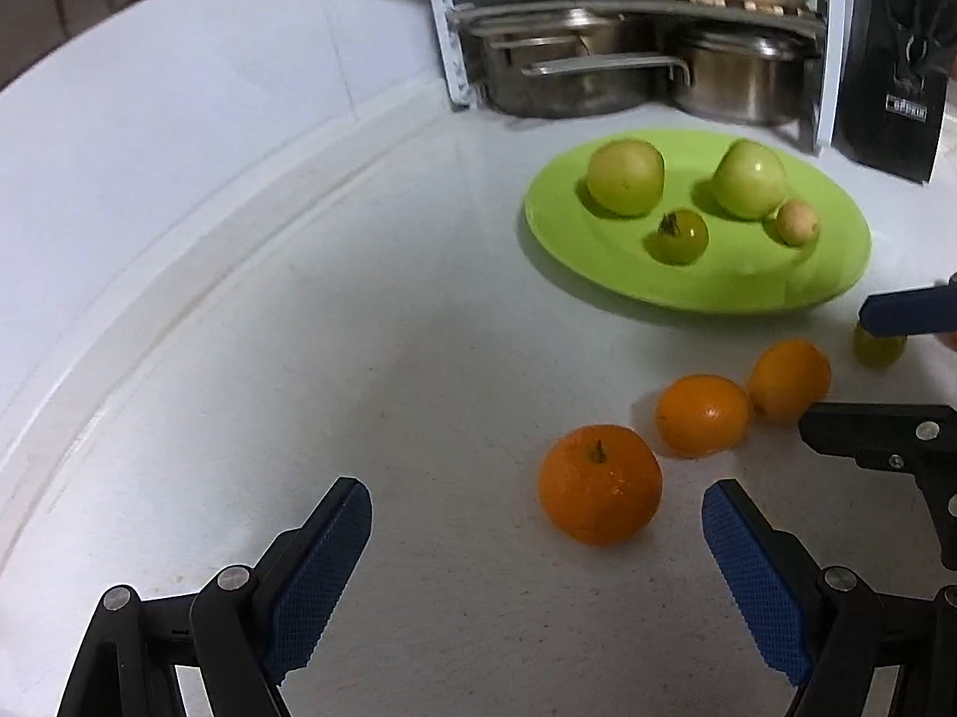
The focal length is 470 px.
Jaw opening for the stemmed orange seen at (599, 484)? 4.0 cm.
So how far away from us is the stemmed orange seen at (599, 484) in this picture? 13.4 cm.
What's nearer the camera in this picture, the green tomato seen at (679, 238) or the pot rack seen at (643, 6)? The green tomato.
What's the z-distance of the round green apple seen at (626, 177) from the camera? 24.8 cm.
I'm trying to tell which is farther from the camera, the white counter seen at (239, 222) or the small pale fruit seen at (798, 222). The white counter.
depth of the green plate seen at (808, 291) 19.9 cm.
